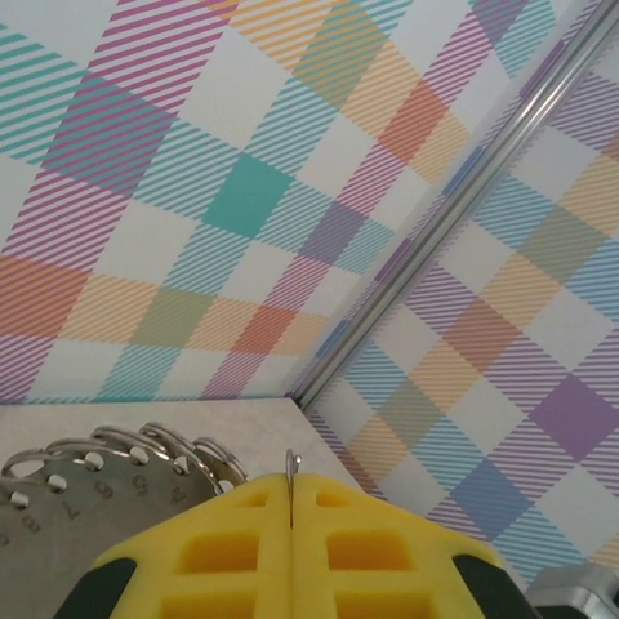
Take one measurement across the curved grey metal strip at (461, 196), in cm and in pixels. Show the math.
Physical size: about 5.5 cm
Endpoints: (450, 187), (476, 208)
Size in the image = sqrt((476 - 450)^2 + (208 - 187)^2) = 33 px
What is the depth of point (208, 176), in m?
0.516
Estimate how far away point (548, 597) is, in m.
0.200
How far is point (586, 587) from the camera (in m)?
0.189
